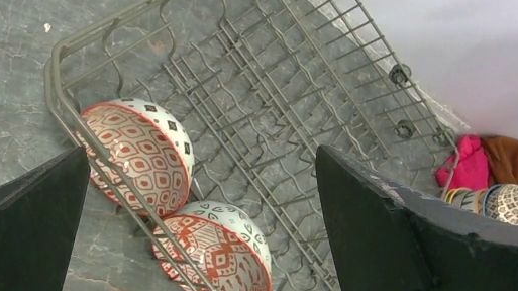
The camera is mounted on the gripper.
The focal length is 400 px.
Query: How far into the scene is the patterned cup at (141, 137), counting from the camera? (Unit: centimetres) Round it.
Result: 35 cm
